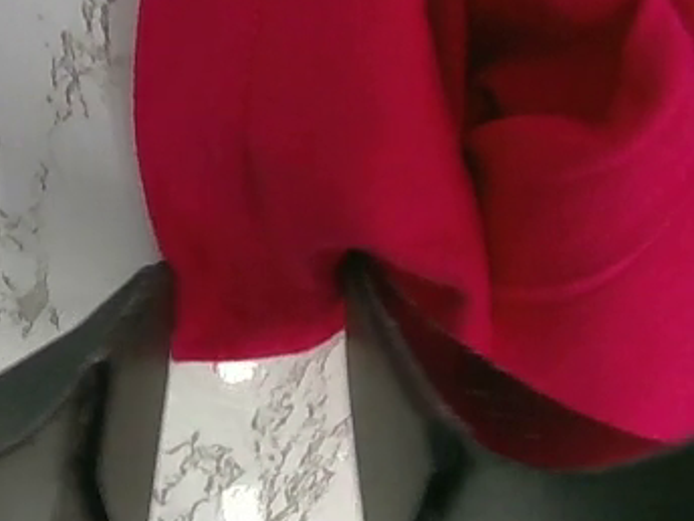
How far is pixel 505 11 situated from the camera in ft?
0.41

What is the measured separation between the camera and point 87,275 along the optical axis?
0.471 ft

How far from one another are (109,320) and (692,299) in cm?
9.4

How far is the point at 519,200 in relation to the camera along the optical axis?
0.12 meters

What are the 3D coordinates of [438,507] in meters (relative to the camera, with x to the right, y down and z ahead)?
(0.008, 0.021, 0.070)

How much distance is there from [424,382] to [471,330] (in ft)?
0.13

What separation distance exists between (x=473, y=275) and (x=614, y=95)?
3.4 centimetres

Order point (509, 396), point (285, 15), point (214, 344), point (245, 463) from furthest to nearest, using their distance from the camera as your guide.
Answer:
1. point (245, 463)
2. point (214, 344)
3. point (285, 15)
4. point (509, 396)

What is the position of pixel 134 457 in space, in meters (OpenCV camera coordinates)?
(-0.028, 0.026, 0.105)

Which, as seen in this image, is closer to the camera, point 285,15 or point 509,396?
point 509,396

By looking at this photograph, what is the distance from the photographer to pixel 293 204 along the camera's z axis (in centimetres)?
12.4

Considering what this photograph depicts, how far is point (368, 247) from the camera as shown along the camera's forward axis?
123 mm

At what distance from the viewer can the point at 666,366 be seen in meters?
0.14

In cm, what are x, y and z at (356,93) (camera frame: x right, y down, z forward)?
(0.1, -2.4, 11.3)

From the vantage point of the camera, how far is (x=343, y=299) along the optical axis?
0.472 feet

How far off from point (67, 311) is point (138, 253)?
0.056ft

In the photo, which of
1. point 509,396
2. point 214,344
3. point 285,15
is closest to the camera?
point 509,396

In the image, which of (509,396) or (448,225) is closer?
(509,396)

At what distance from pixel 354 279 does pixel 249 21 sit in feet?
0.15

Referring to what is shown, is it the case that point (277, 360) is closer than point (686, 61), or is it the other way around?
point (686, 61)

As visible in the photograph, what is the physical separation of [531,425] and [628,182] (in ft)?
0.18

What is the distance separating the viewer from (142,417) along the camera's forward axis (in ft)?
0.36

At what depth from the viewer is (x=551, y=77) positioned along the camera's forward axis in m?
0.13
